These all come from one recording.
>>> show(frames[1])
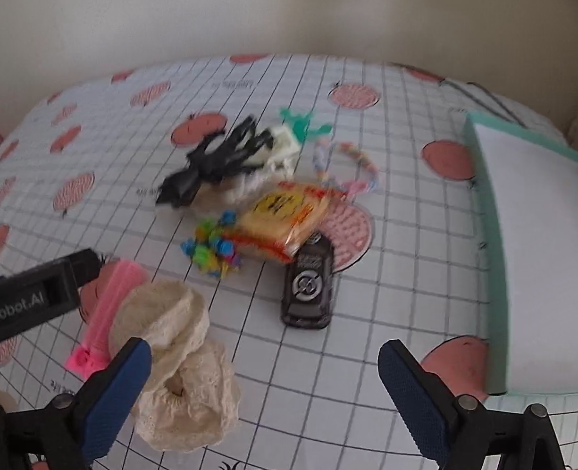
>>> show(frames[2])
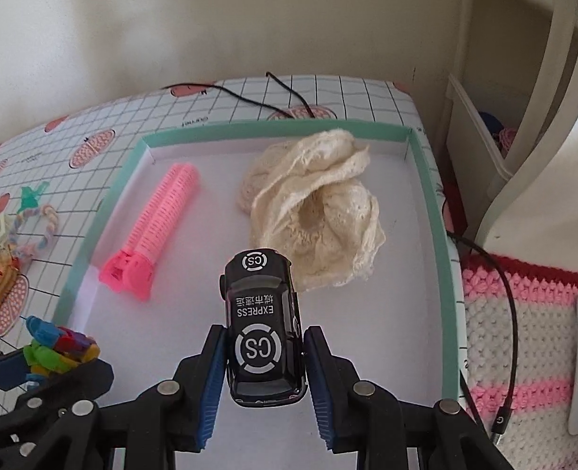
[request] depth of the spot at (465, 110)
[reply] 0.260 meters
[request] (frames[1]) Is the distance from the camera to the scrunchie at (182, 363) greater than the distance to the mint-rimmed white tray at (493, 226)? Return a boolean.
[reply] false
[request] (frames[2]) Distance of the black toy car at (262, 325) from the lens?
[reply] 0.093 meters
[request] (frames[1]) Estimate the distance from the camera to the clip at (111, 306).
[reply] 0.172 meters
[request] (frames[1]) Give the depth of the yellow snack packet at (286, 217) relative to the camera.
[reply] 0.170 meters
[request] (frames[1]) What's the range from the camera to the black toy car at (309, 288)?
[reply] 0.160 meters
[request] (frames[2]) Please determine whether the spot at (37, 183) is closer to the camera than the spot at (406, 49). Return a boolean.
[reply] true
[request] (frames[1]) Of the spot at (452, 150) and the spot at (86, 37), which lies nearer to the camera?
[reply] the spot at (452, 150)
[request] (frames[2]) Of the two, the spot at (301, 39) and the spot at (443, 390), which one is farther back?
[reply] the spot at (301, 39)
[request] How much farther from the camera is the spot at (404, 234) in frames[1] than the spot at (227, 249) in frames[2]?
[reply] 0.034 meters
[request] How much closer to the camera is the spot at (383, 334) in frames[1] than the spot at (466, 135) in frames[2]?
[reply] 0.106 meters
